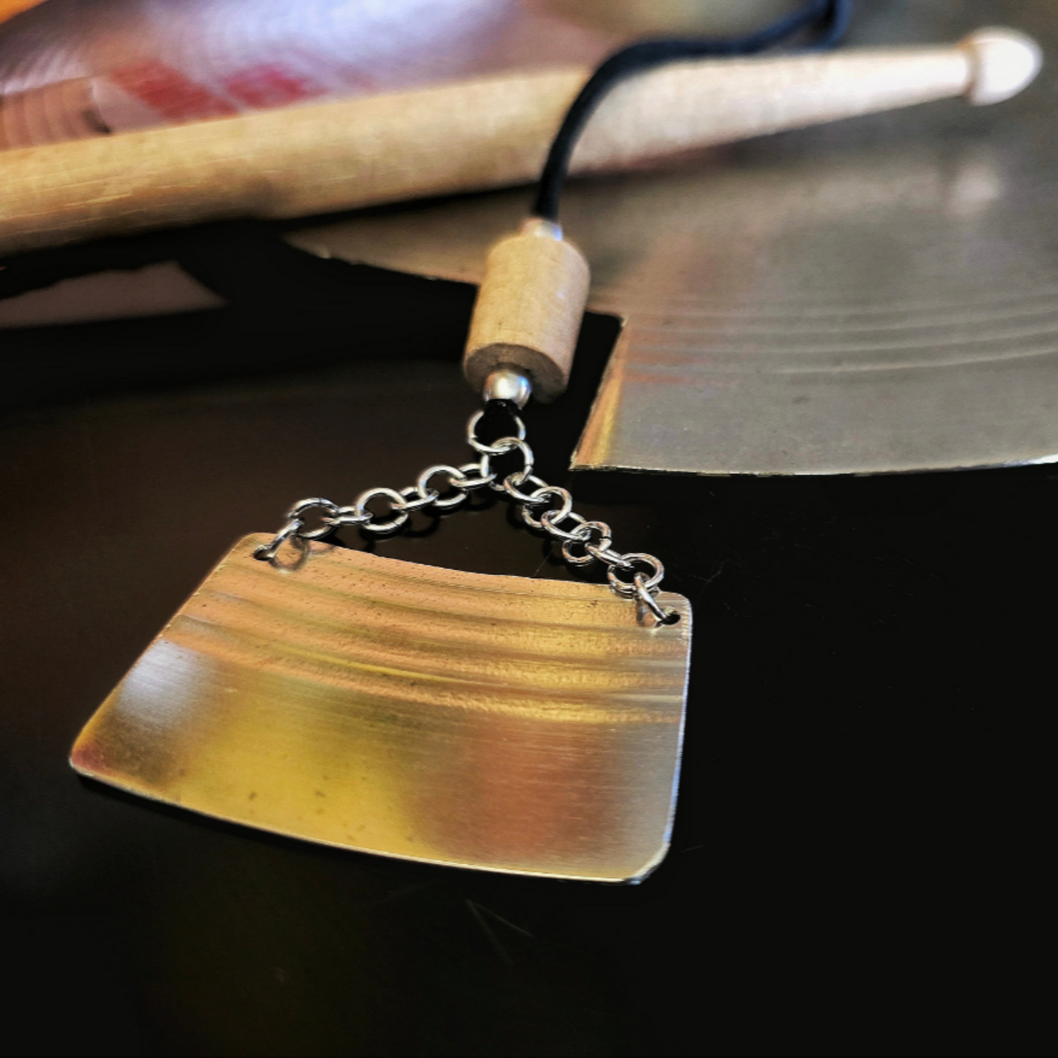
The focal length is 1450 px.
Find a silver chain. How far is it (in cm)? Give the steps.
Location: (482, 475)
Endpoints: (298, 501), (664, 567)
Apparent span = sqrt((664 - 298)^2 + (567 - 501)^2) = 372 px
Actual span ≈ 4.2 cm
Depth = focal length * actual span / apparent span = 1450 * 4.2 / 372 = 16.4 cm
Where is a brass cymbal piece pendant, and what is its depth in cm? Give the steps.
Location: (410, 713)
Endpoints: (118, 688), (677, 738)
Apparent span = sqrt((677 - 118)^2 + (738 - 688)^2) = 561 px
Actual span ≈ 5.6 cm
Depth = focal length * actual span / apparent span = 1450 * 5.6 / 561 = 14.5 cm
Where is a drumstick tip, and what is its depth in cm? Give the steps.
Location: (1001, 63)
Endpoints: (970, 101), (1024, 34)
Apparent span = sqrt((1024 - 970)^2 + (101 - 34)^2) = 86 px
Actual span ≈ 1.3 cm
Depth = focal length * actual span / apparent span = 1450 * 1.3 / 86 = 21.9 cm
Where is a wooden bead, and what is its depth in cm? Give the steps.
Location: (529, 309)
Endpoints: (533, 393), (546, 220)
Apparent span = sqrt((546 - 533)^2 + (393 - 220)^2) = 173 px
Actual span ≈ 2.1 cm
Depth = focal length * actual span / apparent span = 1450 * 2.1 / 173 = 17.6 cm
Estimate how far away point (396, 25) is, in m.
0.260
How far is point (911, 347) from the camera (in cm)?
18.1
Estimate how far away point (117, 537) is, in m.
0.165
